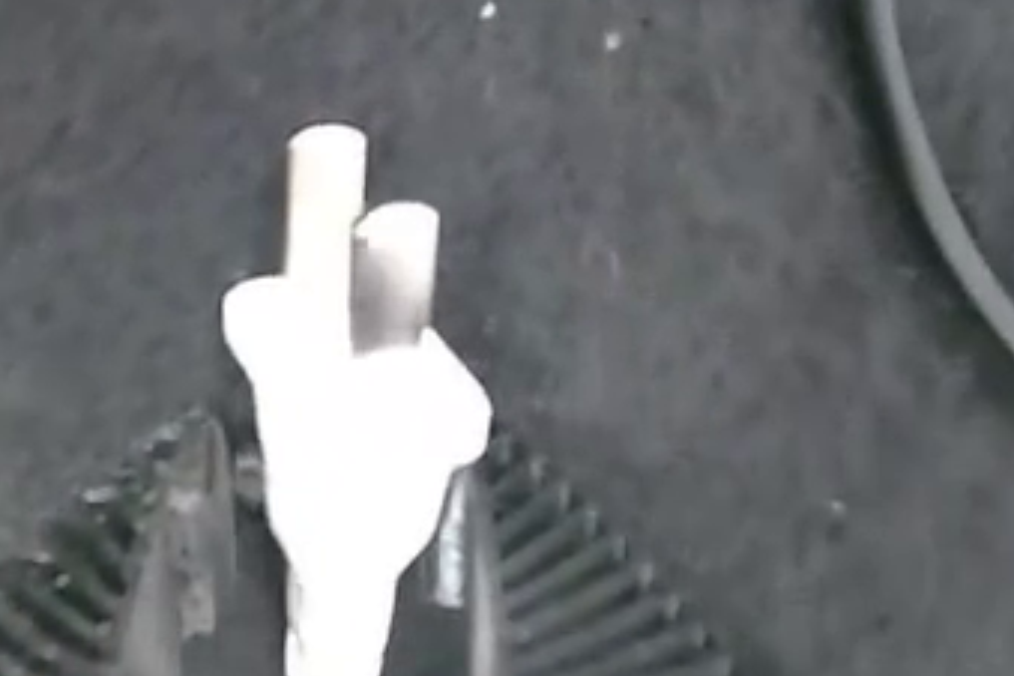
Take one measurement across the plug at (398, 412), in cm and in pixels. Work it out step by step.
Physical size ~ 2.0 cm
Endpoints: (257, 438), (486, 396)
Apparent size = sqrt((486 - 257)**2 + (438 - 396)**2) = 233 px
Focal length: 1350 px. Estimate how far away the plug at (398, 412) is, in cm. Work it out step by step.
Distance = focal length * physical size / apparent size = 1350 * 2.0 / 233 = 11.6 cm
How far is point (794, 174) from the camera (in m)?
0.116
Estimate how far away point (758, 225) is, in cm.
11.7
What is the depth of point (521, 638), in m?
0.097
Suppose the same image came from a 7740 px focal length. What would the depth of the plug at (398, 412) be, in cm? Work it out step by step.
Distance = focal length * physical size / apparent size = 7740 * 2.0 / 233 = 66.4 cm
